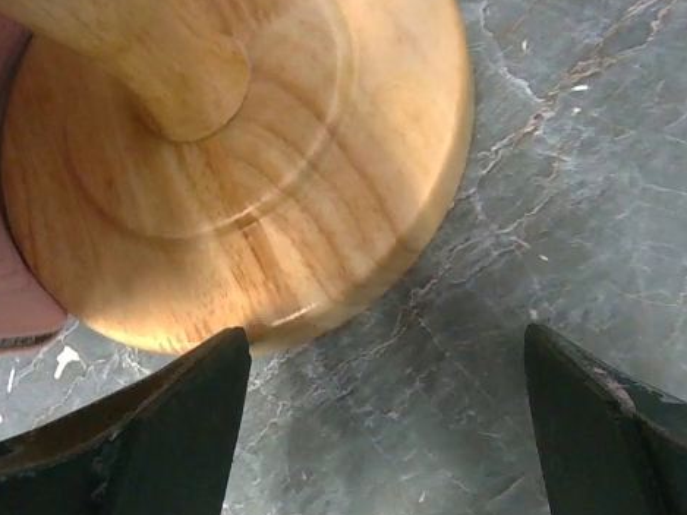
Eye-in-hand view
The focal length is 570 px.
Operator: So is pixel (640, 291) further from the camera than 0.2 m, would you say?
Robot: No.
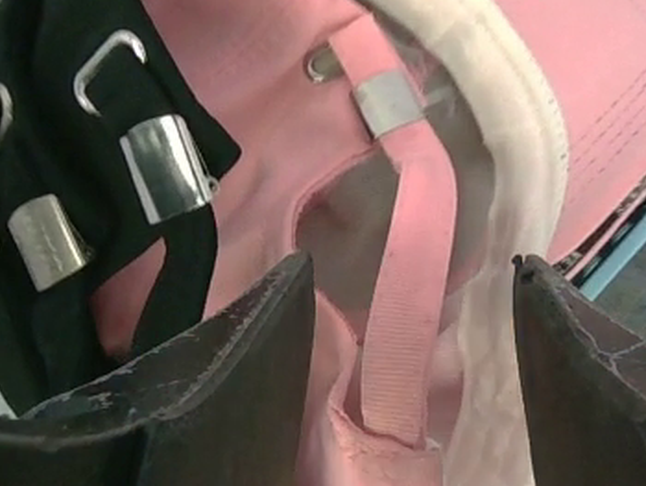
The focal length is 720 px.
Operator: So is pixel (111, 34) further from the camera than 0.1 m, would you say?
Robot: Yes.
